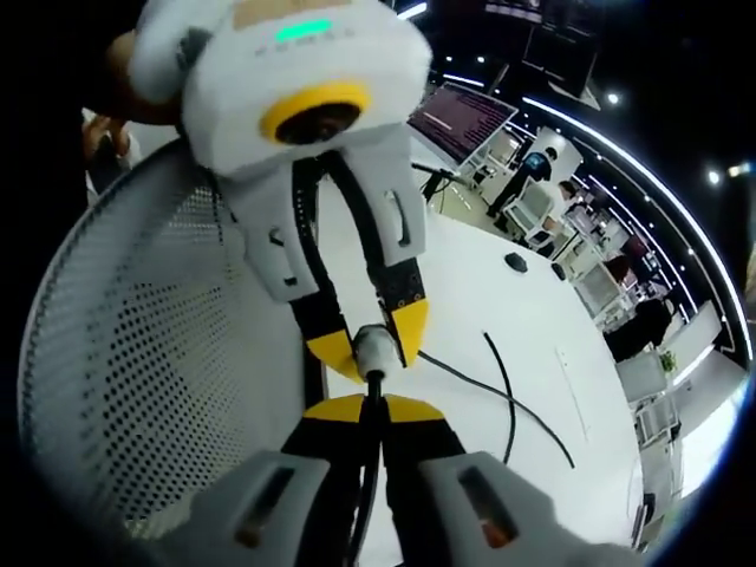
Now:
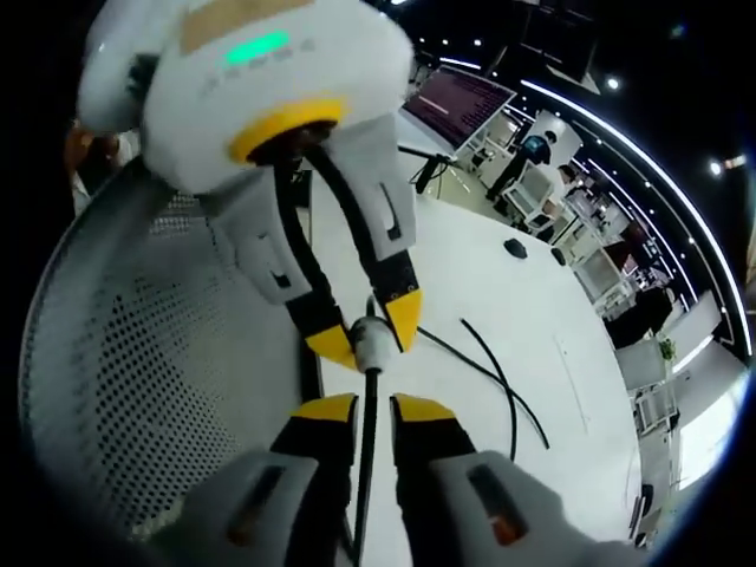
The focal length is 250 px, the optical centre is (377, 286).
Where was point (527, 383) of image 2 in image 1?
[529, 393]
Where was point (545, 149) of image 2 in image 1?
[545, 166]
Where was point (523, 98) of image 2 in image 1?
[525, 115]
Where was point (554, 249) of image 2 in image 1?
[554, 264]
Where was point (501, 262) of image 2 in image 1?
[502, 276]
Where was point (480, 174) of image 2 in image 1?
[481, 191]
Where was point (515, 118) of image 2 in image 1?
[517, 135]
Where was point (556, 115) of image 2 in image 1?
[557, 131]
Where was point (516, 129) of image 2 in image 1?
[518, 146]
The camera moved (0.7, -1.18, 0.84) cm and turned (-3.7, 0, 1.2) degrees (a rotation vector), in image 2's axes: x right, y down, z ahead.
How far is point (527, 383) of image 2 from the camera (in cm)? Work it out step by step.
Same point in image 1: (529, 393)
Lens distortion: too large to triangulate
Depth ~ 37.6 cm
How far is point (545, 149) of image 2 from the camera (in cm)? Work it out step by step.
Same point in image 1: (545, 166)
Lens distortion: too large to triangulate
Depth ~ 226.6 cm
